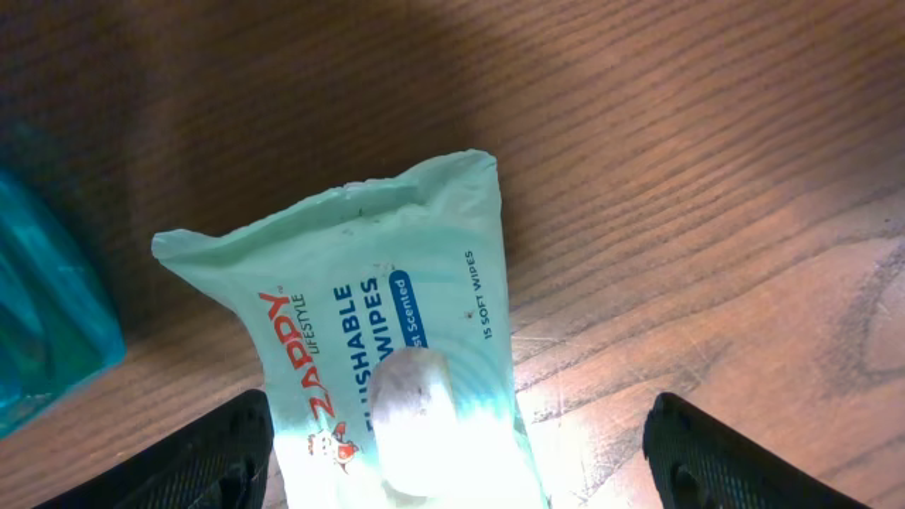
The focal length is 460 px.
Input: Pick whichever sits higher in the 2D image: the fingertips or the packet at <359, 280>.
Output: The packet at <359, 280> is higher in the 2D image.
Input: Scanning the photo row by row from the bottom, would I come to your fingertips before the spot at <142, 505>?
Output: No.
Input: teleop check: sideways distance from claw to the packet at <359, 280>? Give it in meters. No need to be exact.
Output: 0.02 m to the left or so.
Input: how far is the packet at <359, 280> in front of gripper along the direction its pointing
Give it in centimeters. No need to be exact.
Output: Something like 2 cm.
